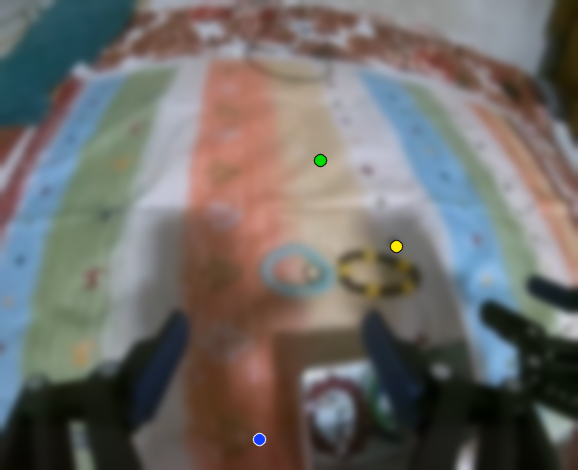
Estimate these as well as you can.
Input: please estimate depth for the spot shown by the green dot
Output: Looks like 35.9 centimetres.
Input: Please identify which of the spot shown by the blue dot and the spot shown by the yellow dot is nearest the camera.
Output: The spot shown by the blue dot is nearer.
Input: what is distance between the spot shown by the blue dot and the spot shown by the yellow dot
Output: They're about 24.2 centimetres apart.
